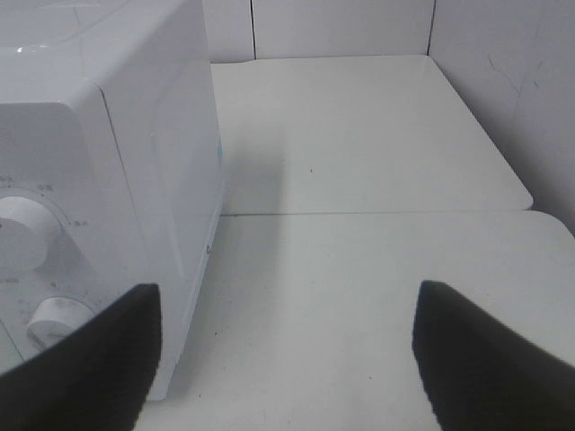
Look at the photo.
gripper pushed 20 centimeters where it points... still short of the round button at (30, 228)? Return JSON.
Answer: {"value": false}
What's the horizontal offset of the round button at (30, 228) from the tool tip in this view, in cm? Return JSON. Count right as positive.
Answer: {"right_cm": -12.8}
